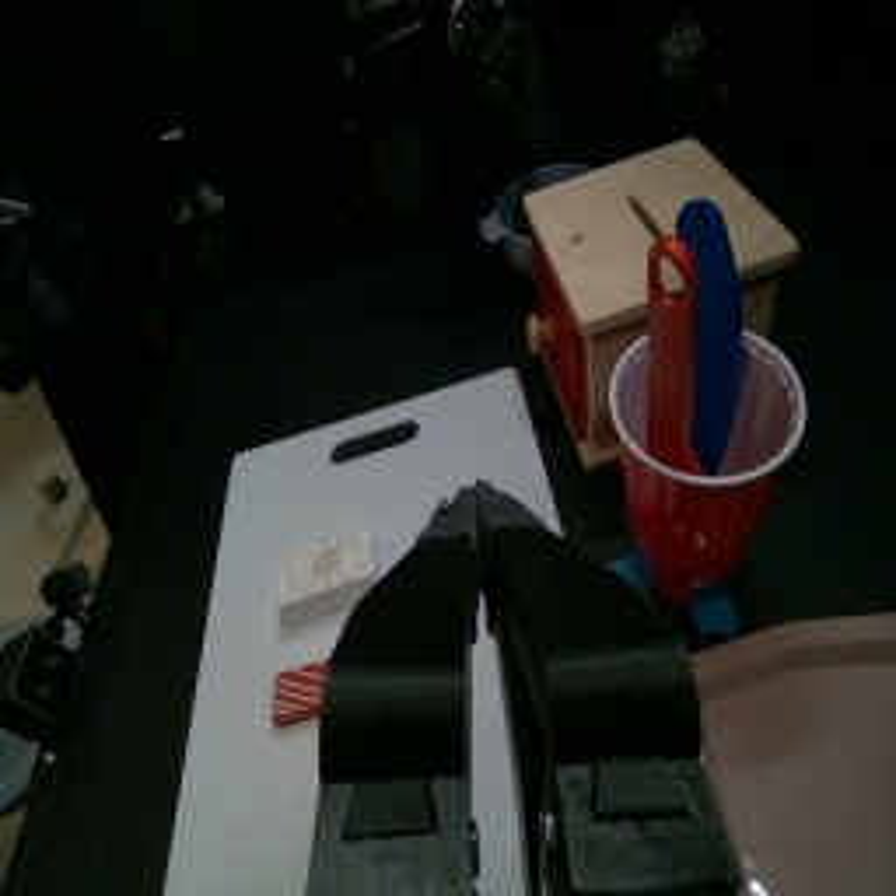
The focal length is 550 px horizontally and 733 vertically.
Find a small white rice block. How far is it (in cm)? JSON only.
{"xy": [327, 575], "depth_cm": 40.2}
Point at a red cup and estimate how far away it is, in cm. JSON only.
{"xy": [691, 530], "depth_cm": 30.0}
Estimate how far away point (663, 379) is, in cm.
26.8
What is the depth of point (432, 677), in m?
0.07
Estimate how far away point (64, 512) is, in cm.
171.8
